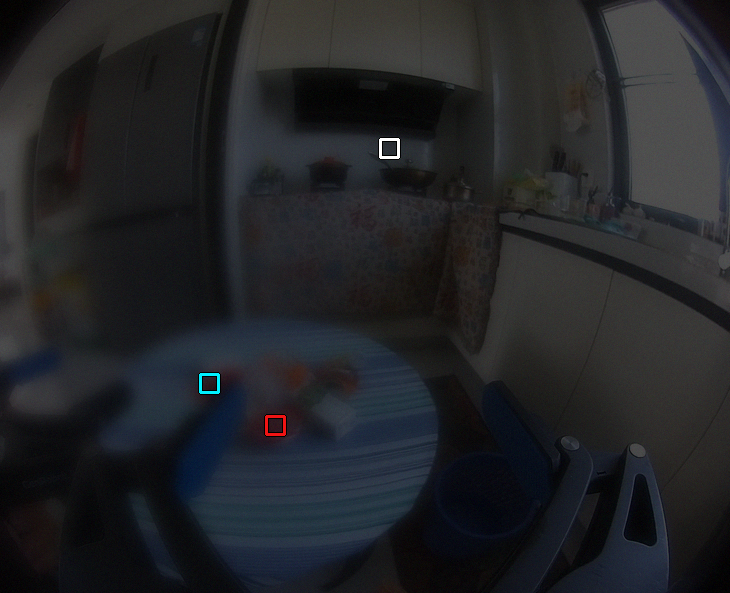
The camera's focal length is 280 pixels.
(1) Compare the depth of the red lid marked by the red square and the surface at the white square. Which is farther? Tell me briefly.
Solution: The surface at the white square is more distant.
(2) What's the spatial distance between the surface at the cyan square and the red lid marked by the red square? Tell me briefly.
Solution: My estimate is 21.2 centimetres.
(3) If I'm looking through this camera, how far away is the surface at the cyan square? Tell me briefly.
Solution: The surface at the cyan square sits about 47.5 centimetres away.
